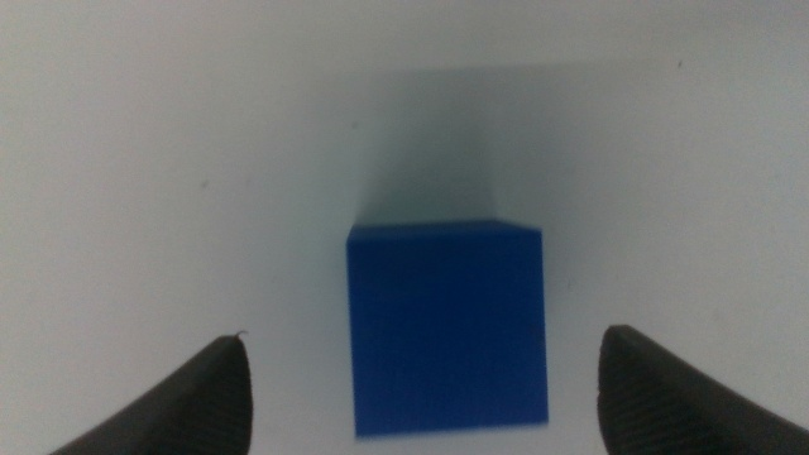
- viewer distance to the blue cube (cm): 14.7
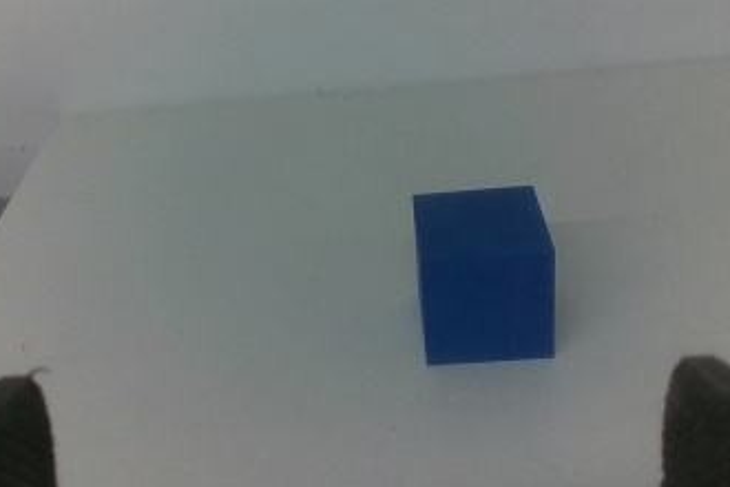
- viewer distance to the blue cube (cm): 38.3
